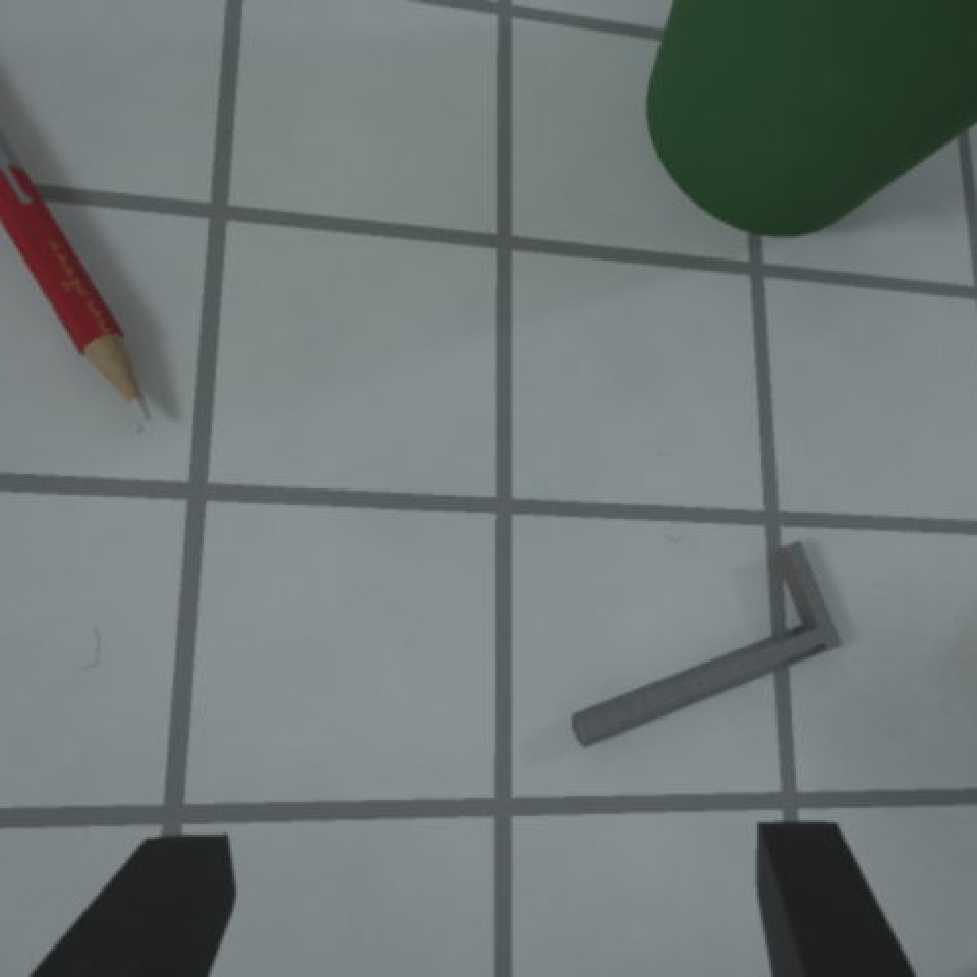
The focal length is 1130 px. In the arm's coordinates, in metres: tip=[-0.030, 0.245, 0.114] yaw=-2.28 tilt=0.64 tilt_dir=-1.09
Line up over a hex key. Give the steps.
Hex key: at (725, 666)
Where the gripper would land if lowered straight down: (394, 830)
Gap right in the picture ≈ 0.060 m
Gap up in the picture ≈ 0.028 m
Picture right, in the arm's axes = (cos(yaw), sin(yaw)) = (cos(-2.28), sin(-2.28)) = (-0.651, -0.759)
Picture up, in the arm's axes = (-sin(yaw), cos(yaw)) = (0.759, -0.651)
Move = gap right * picture right + gap up * picture up = 0.060 * (-0.651, -0.759) + 0.028 * (0.759, -0.651) = (-0.018, -0.064) m
New position = tip + move = (-0.030, 0.245) + (-0.018, -0.064) = (-0.048, 0.181) m
Length of the move = sqrt((-0.018)^2 + (-0.064)^2) = 0.066 m
Already lined up (within 0.02 m)? 0.066 >= 0.02, so no
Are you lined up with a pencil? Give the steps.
Pencil: at (35, 233)
Where the gripper would land if lowered straight down: (394, 830)
Gap right in the picture ≈ -0.064 m
Gap up in the picture ≈ 0.102 m
Picture right, in the arm's axes = (cos(yaw), sin(yaw)) = (cos(-2.28), sin(-2.28)) = (-0.651, -0.759)
Picture up, in the arm's axes = (-sin(yaw), cos(yaw)) = (0.759, -0.651)
Move = gap right * picture right + gap up * picture up = -0.064 * (-0.651, -0.759) + 0.102 * (0.759, -0.651) = (0.119, -0.018) m
New position = tip + move = (-0.030, 0.245) + (0.119, -0.018) = (0.089, 0.227) m
Length of the move = sqrt(0.119^2 + (-0.018)^2) = 0.120 m
Lined up (within 0.02 m)? 0.120 >= 0.02, so no
